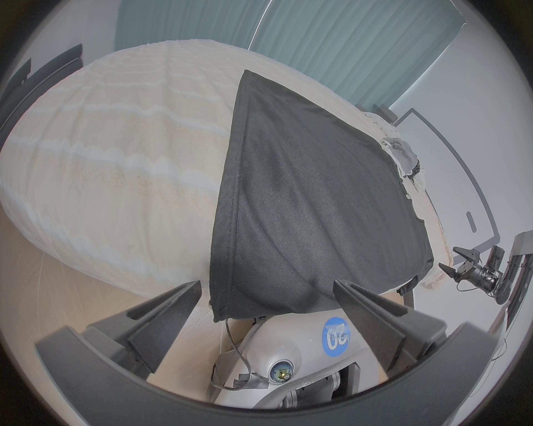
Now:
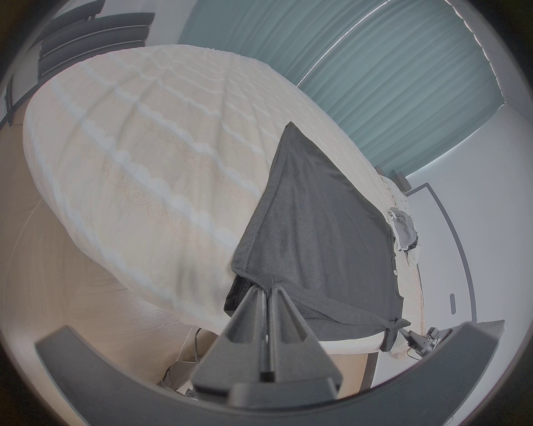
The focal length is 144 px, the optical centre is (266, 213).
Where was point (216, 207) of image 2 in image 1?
[176, 152]
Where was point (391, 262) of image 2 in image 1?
[400, 187]
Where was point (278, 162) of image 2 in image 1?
[240, 102]
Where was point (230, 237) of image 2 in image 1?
[200, 177]
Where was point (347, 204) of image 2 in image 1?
[335, 133]
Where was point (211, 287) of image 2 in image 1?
[190, 240]
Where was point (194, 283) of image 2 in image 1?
[168, 240]
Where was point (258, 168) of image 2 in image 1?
[219, 111]
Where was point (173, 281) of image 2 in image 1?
[143, 246]
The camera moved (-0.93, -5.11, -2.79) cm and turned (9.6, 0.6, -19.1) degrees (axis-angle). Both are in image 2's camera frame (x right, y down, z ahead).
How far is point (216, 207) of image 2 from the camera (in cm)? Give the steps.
Match in image 1: (176, 152)
Lens distortion: too large to triangulate
Depth ≈ 14.5 cm
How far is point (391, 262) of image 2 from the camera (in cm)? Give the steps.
Match in image 1: (400, 187)
Lens distortion: too large to triangulate
Depth ≈ 40.3 cm
